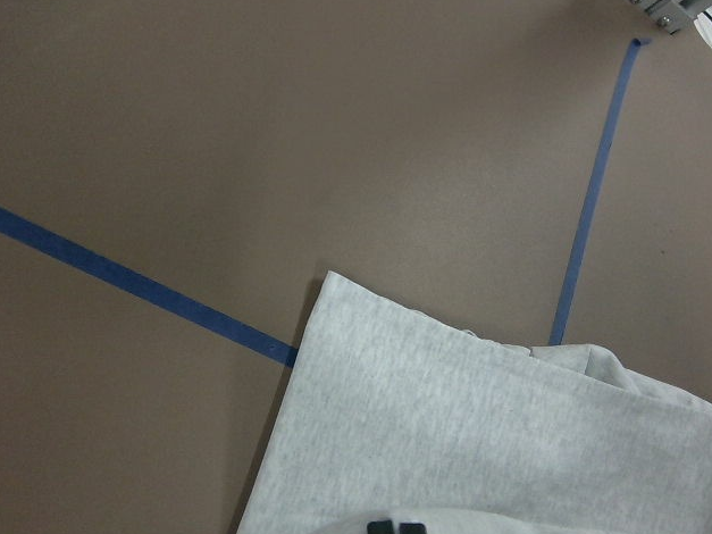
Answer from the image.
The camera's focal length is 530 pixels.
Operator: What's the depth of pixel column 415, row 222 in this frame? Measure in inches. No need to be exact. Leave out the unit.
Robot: 13
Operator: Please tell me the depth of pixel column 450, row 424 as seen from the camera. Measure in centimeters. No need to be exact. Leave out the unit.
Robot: 30
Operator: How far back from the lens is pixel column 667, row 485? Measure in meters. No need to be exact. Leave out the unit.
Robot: 0.34
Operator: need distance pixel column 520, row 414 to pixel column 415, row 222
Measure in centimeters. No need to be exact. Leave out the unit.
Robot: 13
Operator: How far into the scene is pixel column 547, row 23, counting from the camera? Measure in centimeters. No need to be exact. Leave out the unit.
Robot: 40
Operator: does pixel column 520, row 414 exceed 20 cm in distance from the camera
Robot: yes
